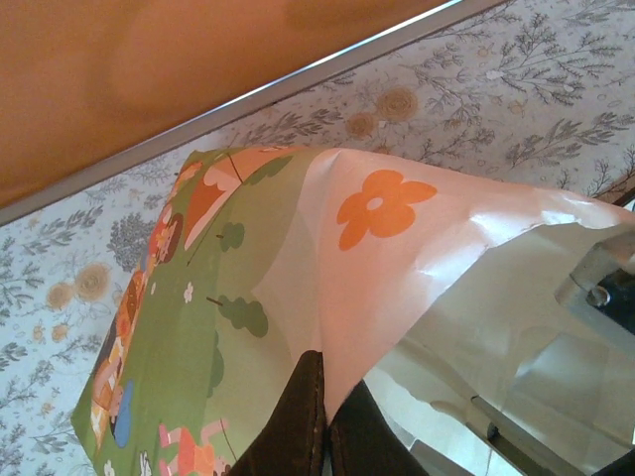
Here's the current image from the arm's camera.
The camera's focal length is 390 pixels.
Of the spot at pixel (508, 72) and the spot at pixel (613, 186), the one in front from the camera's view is the spot at pixel (613, 186).
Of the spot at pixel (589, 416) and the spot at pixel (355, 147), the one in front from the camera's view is the spot at pixel (589, 416).
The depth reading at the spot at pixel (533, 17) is 36.9 cm.
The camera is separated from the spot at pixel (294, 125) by 39.6 cm.
